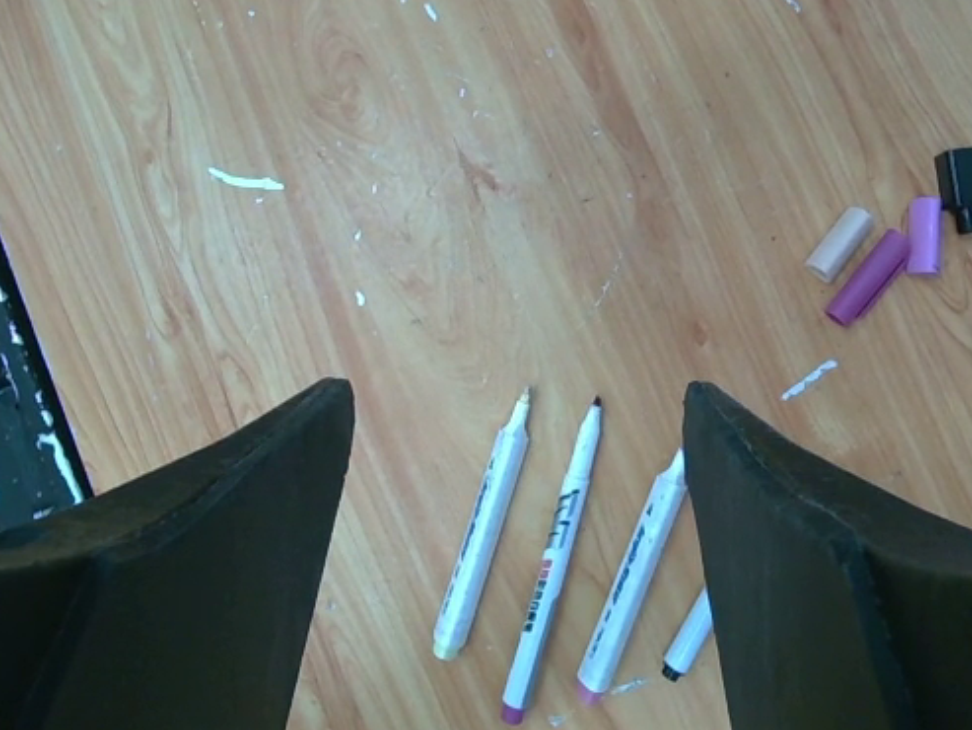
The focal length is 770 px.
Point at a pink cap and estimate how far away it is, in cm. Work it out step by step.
Position in the image: (880, 267)
Edge pixels: (837, 323), (906, 236)
Apparent size = √((906 - 837)² + (323 - 236)²) = 111 px
Physical size ≈ 4.4 cm
Depth = focal length × physical size / apparent size = 770 × 4.4 / 111 = 30.5 cm
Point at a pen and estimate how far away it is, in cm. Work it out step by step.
Position in the image: (539, 620)
Edge pixels: (509, 722), (601, 399)
Apparent size = √((601 - 509)² + (722 - 399)²) = 336 px
Physical size ≈ 13.1 cm
Depth = focal length × physical size / apparent size = 770 × 13.1 / 336 = 30.0 cm
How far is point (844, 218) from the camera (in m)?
0.31
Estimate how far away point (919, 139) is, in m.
0.31
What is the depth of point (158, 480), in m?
0.10
